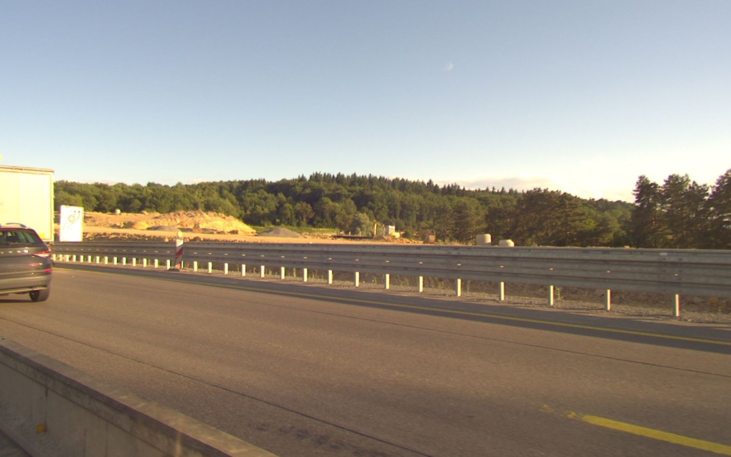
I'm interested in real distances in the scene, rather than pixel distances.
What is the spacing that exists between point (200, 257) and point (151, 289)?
17.2 ft

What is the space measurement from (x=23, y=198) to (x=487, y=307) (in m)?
16.6

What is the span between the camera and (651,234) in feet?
269

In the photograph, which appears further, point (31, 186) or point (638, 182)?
point (638, 182)

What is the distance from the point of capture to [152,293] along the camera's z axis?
36.9 feet

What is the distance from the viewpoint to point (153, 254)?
64.0 feet

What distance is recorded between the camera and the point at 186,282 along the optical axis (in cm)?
1376

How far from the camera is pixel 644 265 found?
877 centimetres

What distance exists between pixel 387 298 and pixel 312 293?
6.44 feet

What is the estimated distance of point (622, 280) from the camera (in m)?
8.95

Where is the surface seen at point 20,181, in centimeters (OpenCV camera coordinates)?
(-1256, -168, 1644)

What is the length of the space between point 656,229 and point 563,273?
84.9 meters

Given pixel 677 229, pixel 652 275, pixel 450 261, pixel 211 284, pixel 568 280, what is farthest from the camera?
pixel 677 229

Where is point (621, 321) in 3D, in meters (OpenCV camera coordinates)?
(3.97, 1.41, 7.90)

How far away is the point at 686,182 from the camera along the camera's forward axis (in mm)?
78885

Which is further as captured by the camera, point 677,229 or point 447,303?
point 677,229

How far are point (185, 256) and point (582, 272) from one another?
45.7 feet

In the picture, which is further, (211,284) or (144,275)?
(144,275)

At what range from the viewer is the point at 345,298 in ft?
34.1

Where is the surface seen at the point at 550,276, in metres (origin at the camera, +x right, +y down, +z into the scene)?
(3.58, 0.91, 9.71)

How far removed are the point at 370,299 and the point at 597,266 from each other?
172 inches

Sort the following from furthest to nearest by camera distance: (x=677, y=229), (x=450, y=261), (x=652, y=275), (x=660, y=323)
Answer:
(x=677, y=229), (x=450, y=261), (x=652, y=275), (x=660, y=323)

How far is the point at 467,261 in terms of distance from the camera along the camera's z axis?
10.7 meters
